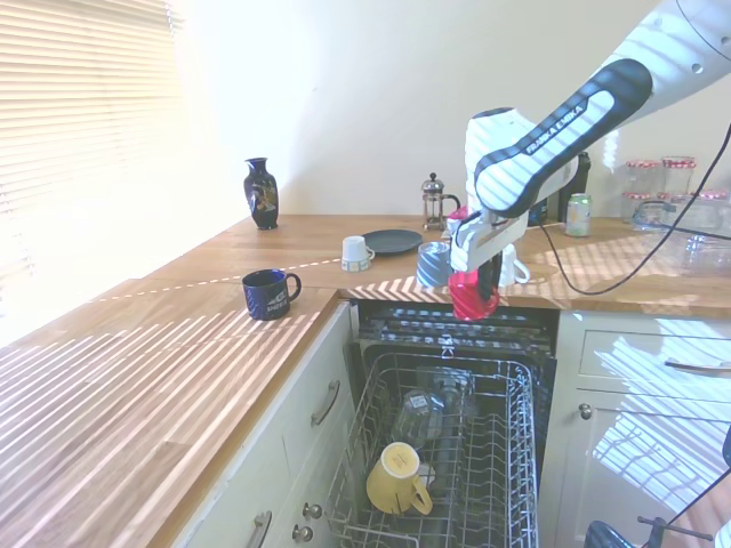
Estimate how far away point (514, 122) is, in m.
0.689
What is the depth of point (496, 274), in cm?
86.8
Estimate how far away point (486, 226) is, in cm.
77.9
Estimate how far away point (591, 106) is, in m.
0.518
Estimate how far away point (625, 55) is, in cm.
49.4
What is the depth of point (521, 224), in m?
0.861
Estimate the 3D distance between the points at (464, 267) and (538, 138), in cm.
26.7
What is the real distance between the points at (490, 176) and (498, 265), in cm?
27.8
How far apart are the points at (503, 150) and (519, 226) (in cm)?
27.9
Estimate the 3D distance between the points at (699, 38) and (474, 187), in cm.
29.0
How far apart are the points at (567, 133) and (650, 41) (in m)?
0.117
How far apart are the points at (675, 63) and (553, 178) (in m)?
0.199
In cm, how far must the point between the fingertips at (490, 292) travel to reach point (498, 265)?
6.3
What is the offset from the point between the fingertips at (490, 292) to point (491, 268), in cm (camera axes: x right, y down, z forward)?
-1.0, -4.7, -4.6
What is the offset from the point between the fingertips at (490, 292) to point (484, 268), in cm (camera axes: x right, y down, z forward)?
-2.3, -4.7, -4.4
